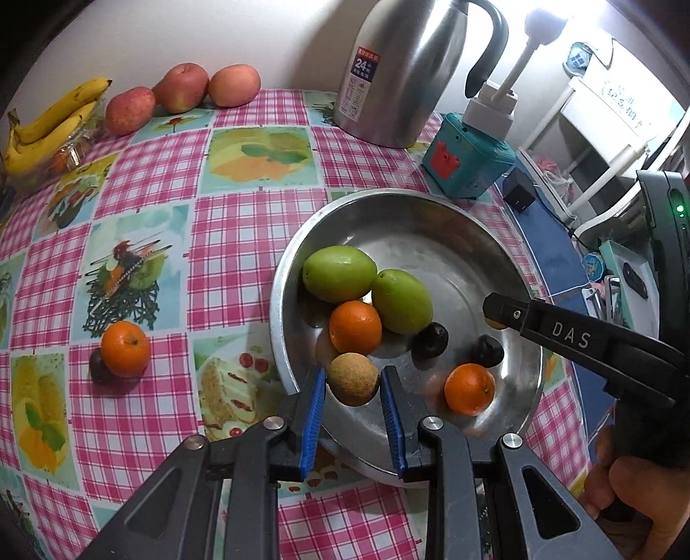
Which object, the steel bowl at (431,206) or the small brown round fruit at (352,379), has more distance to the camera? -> The steel bowl.
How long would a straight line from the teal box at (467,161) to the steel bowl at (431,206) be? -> 3.2 inches.
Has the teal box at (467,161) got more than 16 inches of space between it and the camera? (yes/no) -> No.
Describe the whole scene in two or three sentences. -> A black gripper with blue-edged fingers is held over a table covered with a pink checked, fruit-patterned cloth. A shiny round bowl holds green, orange and dark fruits, and a round brown item is at the gripper's fingertips. Bananas, reddish fruits, a tall silver jug and a teal box stand towards the back of the table.
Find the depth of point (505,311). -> 5.9 inches.
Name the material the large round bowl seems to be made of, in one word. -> Metal
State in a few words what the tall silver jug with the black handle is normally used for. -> Holding and pouring drinks
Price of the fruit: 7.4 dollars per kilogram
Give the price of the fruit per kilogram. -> The fruit costs 7.4 dollars per kilogram.
